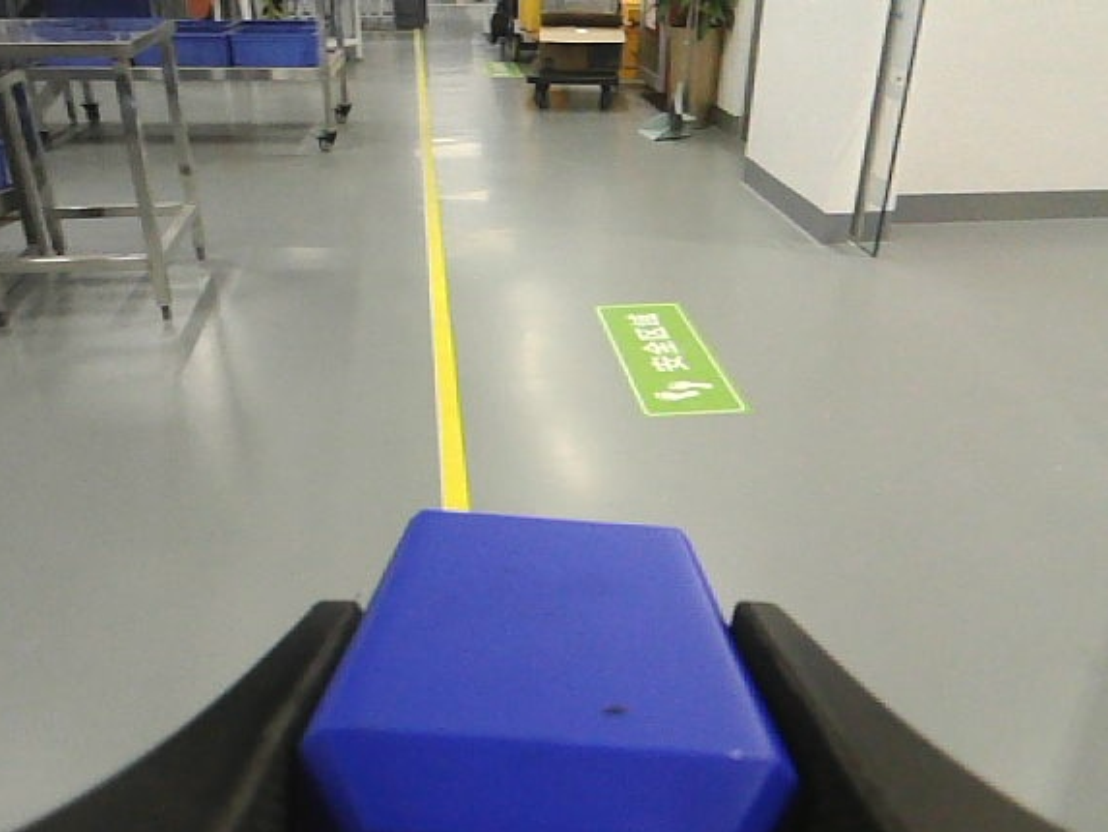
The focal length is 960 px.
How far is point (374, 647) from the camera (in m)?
0.101
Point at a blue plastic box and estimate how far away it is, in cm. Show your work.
Pixel: (544, 749)
Endpoints: (312, 720), (768, 720)
Apparent size = 768 - 312 = 456 px
True size ≈ 4.3 cm
Depth = focal length · true size / apparent size = 960 · 4.3 / 456 = 9.1 cm
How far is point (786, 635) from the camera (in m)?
0.110
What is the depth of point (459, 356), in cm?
263.9
